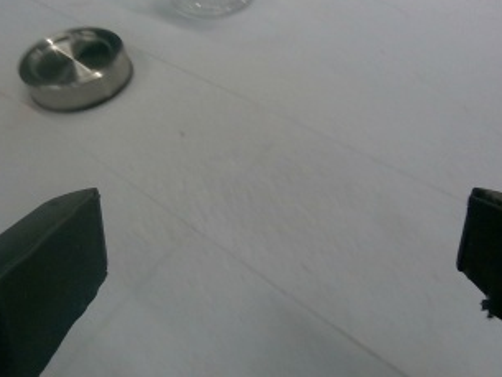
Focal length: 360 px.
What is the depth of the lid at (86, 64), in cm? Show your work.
Actual span ≈ 6.7 cm
Endpoints: (28, 88), (124, 50)
Span in the image = √((124 − 28)² + (88 − 50)²) = 103 px
Distance from the camera = focal length × actual span / span in the image = 360 × 6.7 / 103 = 23.4 cm
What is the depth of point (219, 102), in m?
0.237
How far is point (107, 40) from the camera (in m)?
0.255
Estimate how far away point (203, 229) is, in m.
0.181
